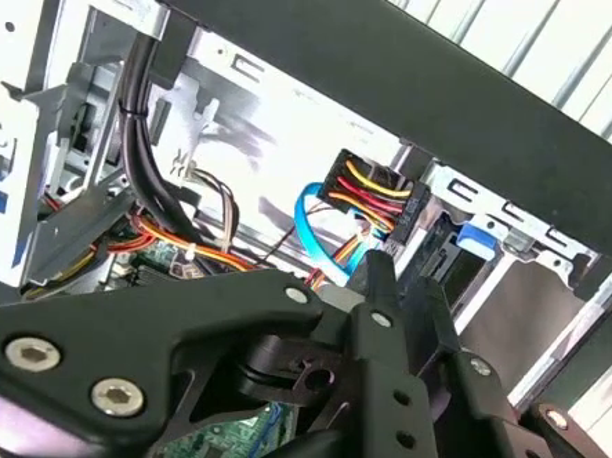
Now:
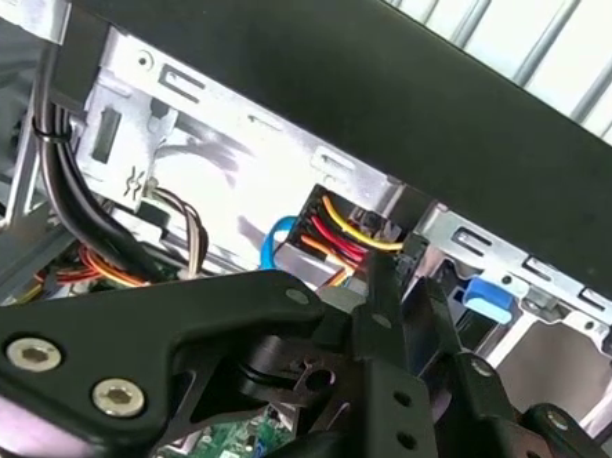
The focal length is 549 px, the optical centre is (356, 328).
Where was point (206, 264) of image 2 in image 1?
[235, 237]
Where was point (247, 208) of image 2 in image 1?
[269, 189]
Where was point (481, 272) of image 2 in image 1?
[471, 217]
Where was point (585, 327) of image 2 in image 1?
[553, 265]
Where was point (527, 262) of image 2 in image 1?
[505, 207]
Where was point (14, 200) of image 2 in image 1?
[92, 169]
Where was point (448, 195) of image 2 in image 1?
[444, 154]
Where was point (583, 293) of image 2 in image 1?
[550, 232]
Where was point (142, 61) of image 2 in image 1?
[220, 51]
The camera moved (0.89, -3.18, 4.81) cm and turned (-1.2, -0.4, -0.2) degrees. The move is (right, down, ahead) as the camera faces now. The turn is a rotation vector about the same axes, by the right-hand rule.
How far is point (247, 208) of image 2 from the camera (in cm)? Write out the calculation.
Same point in image 1: (269, 189)
Lens distortion: small
Corrected for the turn = (269, 189) rotated by (1.2, 0.4, 0.2) degrees = (273, 177)
Parallax in y = 177 − 208 = -31 px
Pixels from centre = 177 − 328 = -151 px
Depth = (focal length × move down − pixels from centre × move ahead) / parallax = (549 × (-3.18) − (-151) × 4.81) / (-31) = (-1745.82 − (-726.31)) / (-31) = -1019.51 / (-31) = 32.9 cm
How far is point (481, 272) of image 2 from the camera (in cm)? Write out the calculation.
Same point in image 1: (471, 217)
Lens distortion: small
Corrected for the turn = (471, 217) rotated by (1.2, 0.4, 0.2) degrees = (476, 205)
Parallax in y = 205 − 272 = -67 px
Pixels from centre = 205 − 328 = -123 px
Depth = (focal length × move down − pixels from centre × move ahead) / parallax = (549 × (-3.18) − (-123) × 4.81) / (-67) = (-1745.82 − (-591.63)) / (-67) = -1154.19 / (-67) = 17.2 cm
